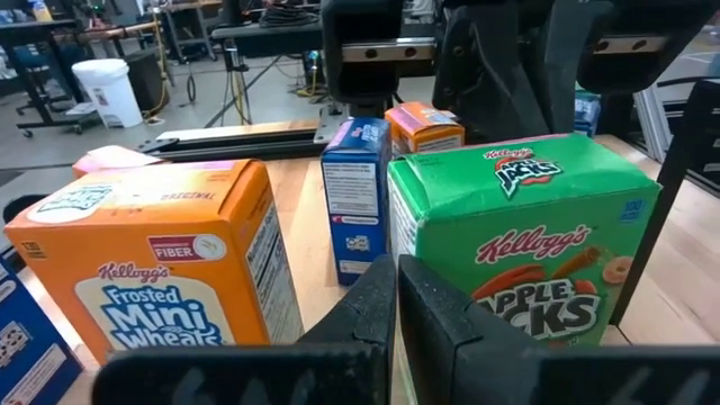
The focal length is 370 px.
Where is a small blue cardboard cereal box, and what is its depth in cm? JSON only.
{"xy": [356, 155], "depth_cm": 24.5}
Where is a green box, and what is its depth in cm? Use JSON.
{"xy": [521, 213], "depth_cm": 10.0}
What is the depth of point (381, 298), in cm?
7.5
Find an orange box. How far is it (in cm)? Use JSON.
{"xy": [151, 248], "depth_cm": 10.9}
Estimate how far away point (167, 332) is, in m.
0.128
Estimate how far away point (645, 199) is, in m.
0.105
